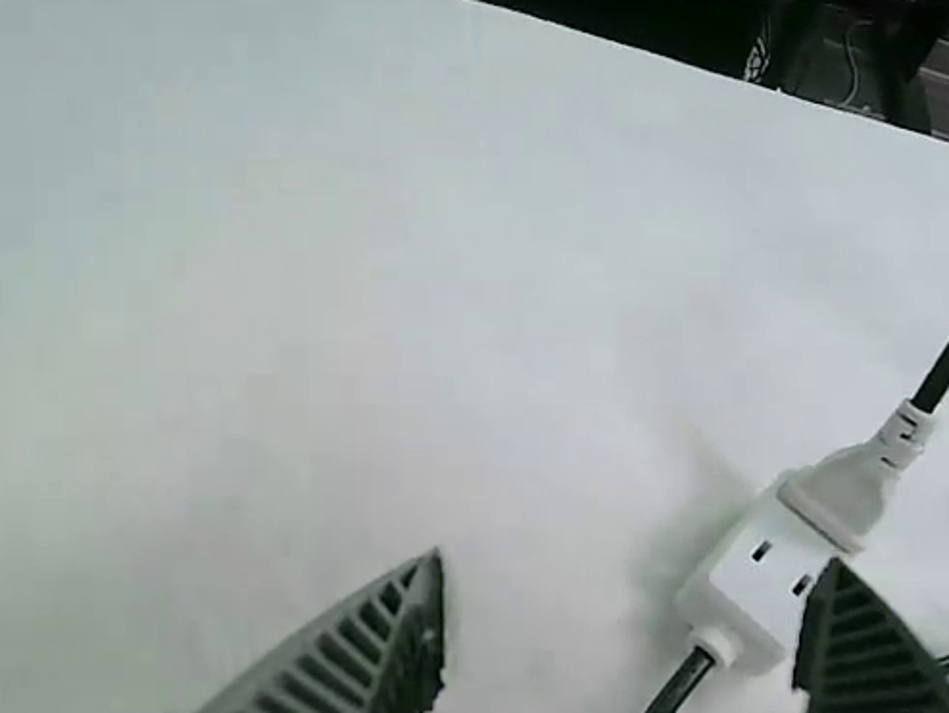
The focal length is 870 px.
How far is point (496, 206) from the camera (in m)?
0.252
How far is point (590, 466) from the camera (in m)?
0.218
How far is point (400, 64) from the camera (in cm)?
27.2
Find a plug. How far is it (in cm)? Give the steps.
Location: (744, 596)
Edge pixels: (708, 650), (815, 529)
Size in pixels = √((815 − 708)² + (650 − 529)²) = 162 px
True size ≈ 3.7 cm
Distance = focal length × true size ÷ size in pixels = 870 × 3.7 ÷ 162 = 19.9 cm
